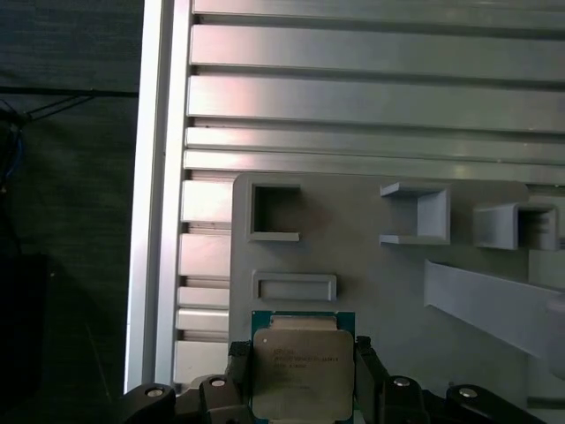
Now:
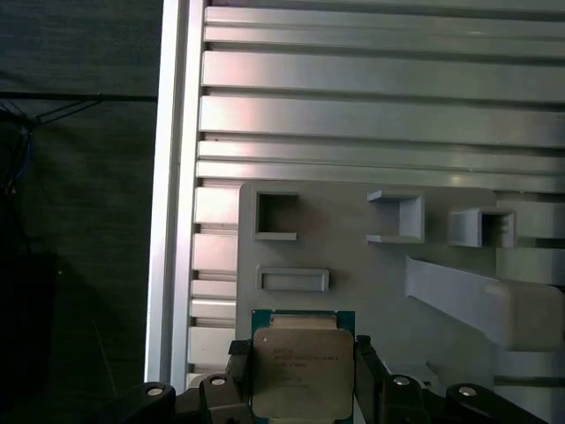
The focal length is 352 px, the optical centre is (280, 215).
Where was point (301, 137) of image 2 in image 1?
[303, 123]
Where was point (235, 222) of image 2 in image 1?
[227, 220]
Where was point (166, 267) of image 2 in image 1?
[148, 272]
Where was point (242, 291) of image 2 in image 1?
[236, 300]
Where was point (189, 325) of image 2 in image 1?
[175, 339]
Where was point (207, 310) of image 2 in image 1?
[196, 321]
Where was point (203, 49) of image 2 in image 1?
[192, 23]
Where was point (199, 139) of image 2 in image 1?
[186, 125]
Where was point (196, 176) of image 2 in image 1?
[183, 167]
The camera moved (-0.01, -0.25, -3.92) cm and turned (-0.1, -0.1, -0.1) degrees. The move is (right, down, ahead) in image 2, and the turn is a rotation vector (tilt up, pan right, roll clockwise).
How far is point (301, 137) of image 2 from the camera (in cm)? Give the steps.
In image 1: (303, 123)
Lens distortion: small
With the camera's turn undone = (303, 123) rotated by (0.1, 0.1, 0.1) degrees = (304, 122)
Parallax in y = 122 − 137 = -15 px
Pixels from centre = 122 − 215 = -93 px
Depth = (focal length × move down − pixels from centre × move ahead) ÷ parallax = (352 × (-0.25) − (-93) × (-3.92)) ÷ (-15) = (-88 − 364.56) ÷ (-15) = -452.56 ÷ (-15) = 30.2 cm
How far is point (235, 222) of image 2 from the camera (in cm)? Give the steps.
In image 1: (227, 220)
Lens distortion: small
With the camera's turn undone = (227, 220) rotated by (0.1, 0.1, 0.1) degrees = (228, 219)
Parallax in x = 228 − 235 = -7 px, too small to triangulate
Depth ≈ 30.1 cm
